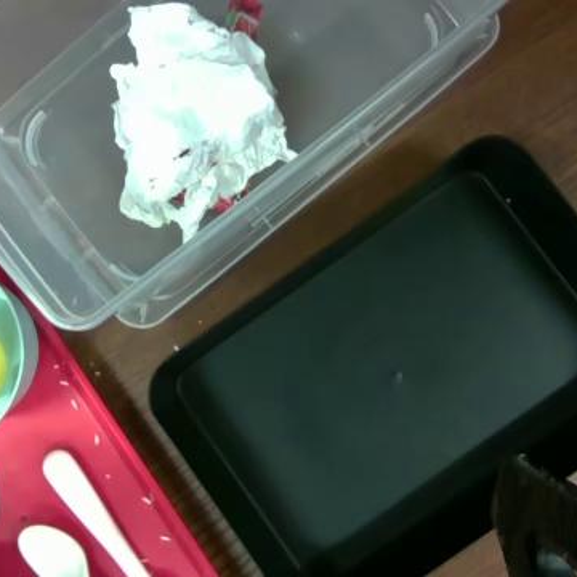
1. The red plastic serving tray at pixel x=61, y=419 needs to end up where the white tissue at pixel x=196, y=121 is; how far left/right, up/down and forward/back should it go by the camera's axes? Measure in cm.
right: 9.5, then up: 19.0, then back: 4.0
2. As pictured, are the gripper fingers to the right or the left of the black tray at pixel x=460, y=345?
left
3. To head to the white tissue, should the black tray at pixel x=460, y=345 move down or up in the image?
up
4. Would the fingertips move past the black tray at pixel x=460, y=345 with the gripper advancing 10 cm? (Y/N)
N.
